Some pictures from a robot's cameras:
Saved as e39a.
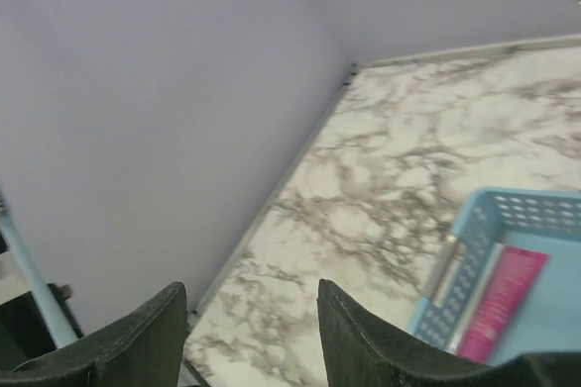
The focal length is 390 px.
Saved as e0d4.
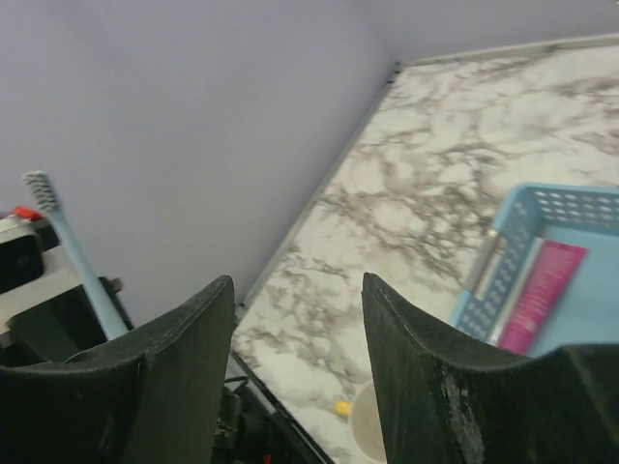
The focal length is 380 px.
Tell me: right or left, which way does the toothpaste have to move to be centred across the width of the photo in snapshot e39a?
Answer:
left
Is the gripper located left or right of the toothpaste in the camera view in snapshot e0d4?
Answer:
left
